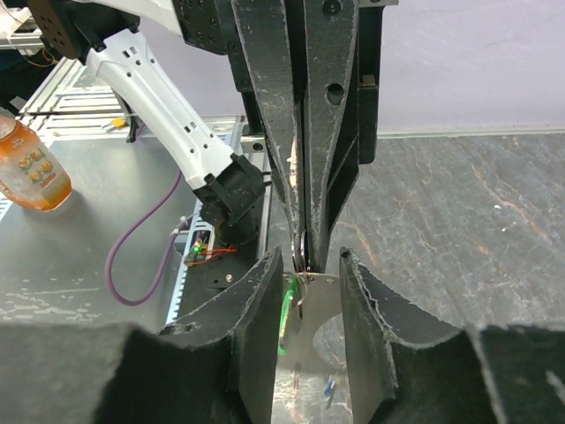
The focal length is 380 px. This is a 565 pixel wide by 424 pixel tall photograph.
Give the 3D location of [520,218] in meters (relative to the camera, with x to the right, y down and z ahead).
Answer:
(0.387, 0.011, 0.586)

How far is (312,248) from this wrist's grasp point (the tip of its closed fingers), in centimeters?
1.8

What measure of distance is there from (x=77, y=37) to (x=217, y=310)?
44.6 cm

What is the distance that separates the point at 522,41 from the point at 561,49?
0.265ft

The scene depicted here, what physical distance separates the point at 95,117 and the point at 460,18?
2.496 feet

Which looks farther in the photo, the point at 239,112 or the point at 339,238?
the point at 239,112

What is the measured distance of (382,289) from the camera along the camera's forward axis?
0.099m

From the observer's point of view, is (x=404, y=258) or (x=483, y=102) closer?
(x=404, y=258)

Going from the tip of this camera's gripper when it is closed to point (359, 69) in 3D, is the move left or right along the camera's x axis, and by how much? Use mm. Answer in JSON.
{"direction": "right", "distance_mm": 28}

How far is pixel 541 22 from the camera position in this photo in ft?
2.043

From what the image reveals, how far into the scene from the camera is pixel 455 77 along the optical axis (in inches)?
28.29

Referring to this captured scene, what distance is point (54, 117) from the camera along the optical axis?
88.0 centimetres

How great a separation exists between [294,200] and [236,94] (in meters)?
0.678

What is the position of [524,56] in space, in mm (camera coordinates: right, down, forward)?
(453, -291, 672)

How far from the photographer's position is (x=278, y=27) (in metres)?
0.155

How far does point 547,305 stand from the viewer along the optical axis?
49.1 cm

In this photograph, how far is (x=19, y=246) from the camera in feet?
2.147

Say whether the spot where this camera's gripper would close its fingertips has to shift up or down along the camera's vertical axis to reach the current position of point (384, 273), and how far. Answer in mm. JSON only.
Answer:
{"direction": "down", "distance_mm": 73}

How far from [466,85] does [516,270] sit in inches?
15.56

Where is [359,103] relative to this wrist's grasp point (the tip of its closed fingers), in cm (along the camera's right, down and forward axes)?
(2.8, -7.2, 4.0)

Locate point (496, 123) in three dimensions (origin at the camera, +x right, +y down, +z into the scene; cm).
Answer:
(46.9, -19.4, 79.5)

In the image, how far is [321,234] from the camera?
6.57 inches

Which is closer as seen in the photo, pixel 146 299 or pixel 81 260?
pixel 146 299

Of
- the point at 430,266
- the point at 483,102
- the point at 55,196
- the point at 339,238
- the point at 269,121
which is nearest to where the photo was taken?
the point at 269,121

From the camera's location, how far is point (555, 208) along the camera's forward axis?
0.589 m

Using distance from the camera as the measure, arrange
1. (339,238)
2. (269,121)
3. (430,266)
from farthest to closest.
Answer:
1. (339,238)
2. (430,266)
3. (269,121)

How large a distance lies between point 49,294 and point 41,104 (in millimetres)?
535
